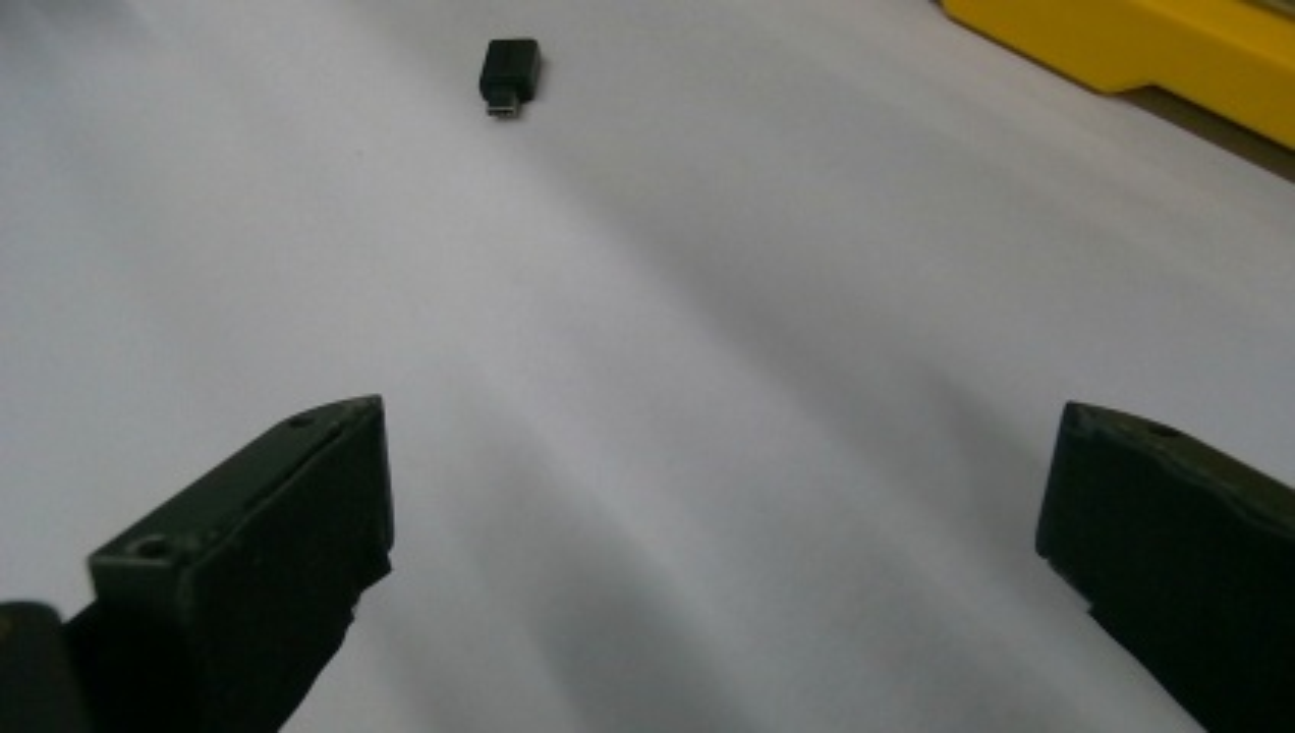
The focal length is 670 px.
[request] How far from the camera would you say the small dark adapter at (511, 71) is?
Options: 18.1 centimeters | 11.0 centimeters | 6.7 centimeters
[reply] 18.1 centimeters
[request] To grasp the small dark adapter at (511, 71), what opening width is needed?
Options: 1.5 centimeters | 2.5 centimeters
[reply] 1.5 centimeters
